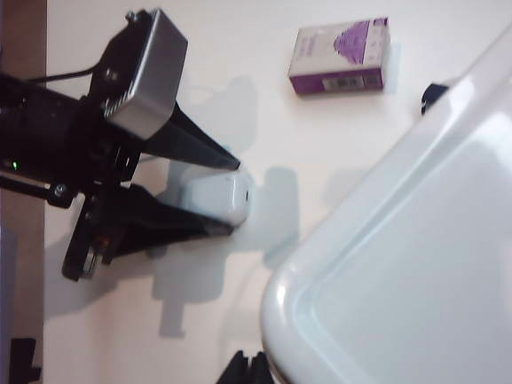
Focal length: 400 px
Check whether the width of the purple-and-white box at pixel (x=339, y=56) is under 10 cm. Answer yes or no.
Yes
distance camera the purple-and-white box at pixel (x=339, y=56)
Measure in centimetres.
31
